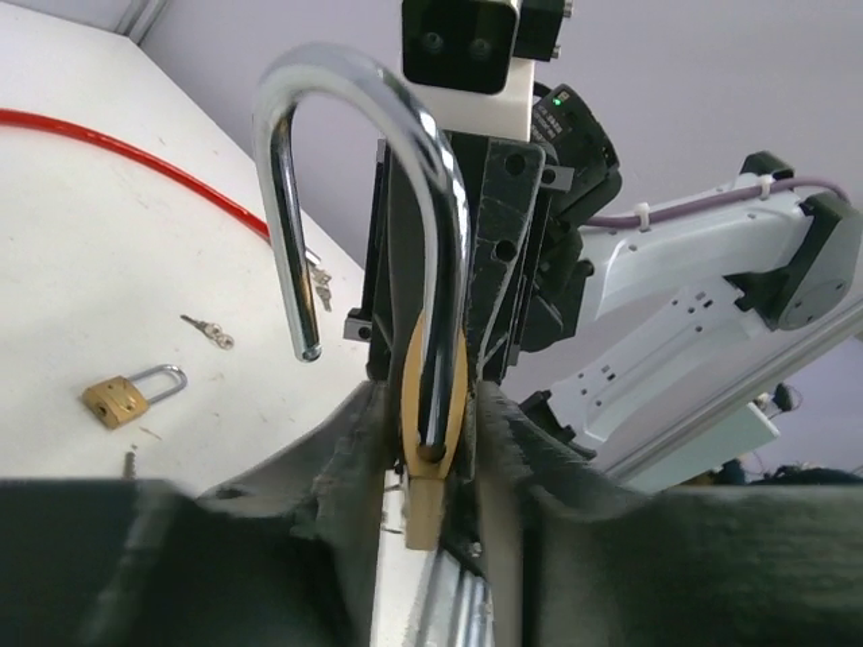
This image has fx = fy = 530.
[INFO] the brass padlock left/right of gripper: left
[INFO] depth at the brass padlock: 33.0 cm
